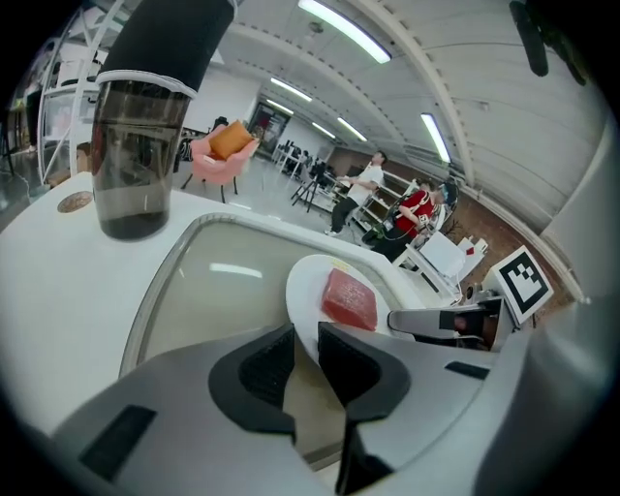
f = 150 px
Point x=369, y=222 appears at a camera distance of 3.95 metres.
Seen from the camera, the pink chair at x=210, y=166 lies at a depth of 1.31 metres.
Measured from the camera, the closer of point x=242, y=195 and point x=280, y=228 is point x=280, y=228.
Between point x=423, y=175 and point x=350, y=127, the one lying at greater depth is point x=350, y=127.
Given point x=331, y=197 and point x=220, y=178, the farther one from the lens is point x=331, y=197.
